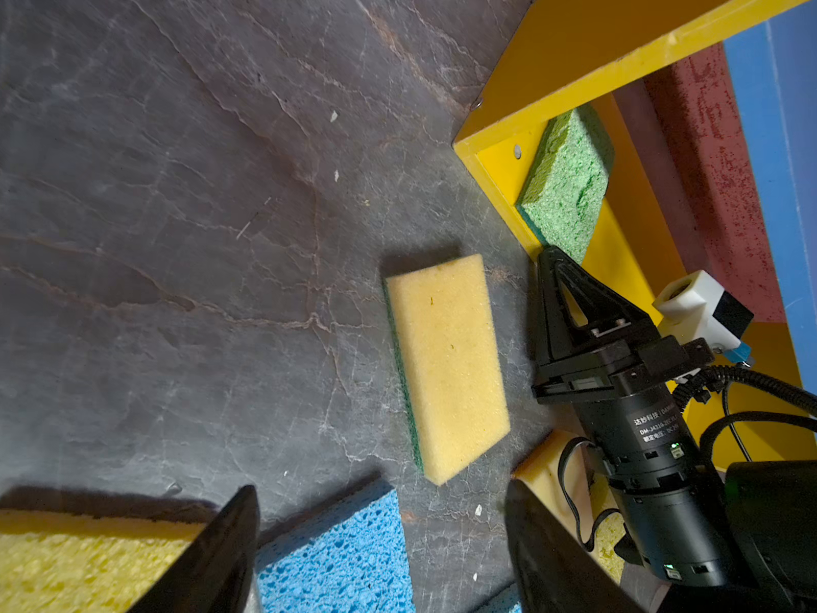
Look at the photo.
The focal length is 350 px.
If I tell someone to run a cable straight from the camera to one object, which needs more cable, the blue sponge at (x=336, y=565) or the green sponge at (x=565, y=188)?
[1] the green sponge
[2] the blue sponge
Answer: 1
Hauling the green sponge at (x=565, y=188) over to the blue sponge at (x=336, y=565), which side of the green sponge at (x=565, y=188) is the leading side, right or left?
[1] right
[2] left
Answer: 2
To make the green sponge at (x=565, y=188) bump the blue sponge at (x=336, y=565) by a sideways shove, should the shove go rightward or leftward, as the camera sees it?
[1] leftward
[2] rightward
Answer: 1
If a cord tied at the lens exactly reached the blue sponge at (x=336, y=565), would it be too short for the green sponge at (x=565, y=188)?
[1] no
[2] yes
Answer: 2
